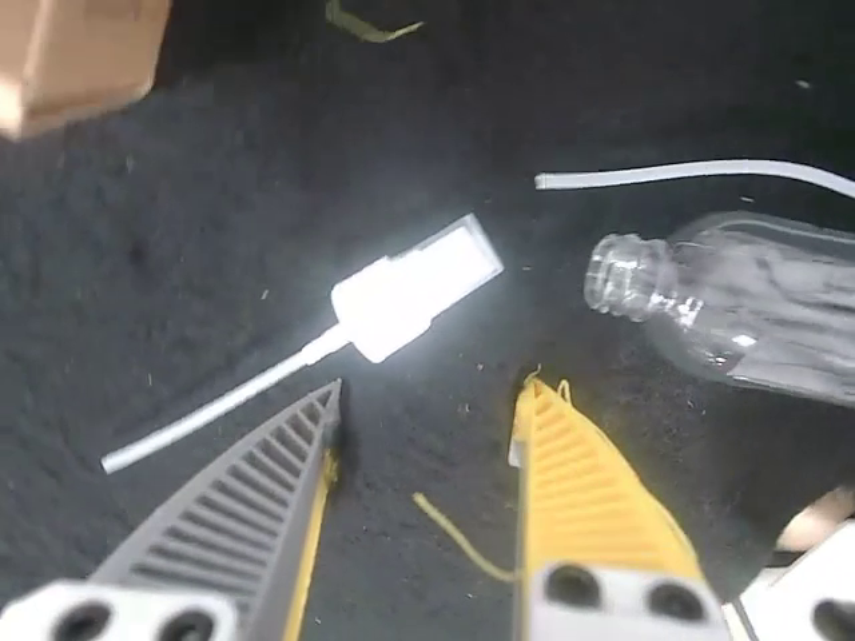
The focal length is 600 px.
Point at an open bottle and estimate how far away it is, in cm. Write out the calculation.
Position in the image: (748, 314)
Endpoints: (712, 379), (745, 211)
Size in the image = √((745 − 712)² + (379 − 211)²) = 171 px
Actual size ≈ 4.8 cm
Depth = focal length × actual size / size in the image = 600 × 4.8 / 171 = 16.8 cm
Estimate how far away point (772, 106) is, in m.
0.15
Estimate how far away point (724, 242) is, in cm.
15.8
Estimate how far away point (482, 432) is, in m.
0.19
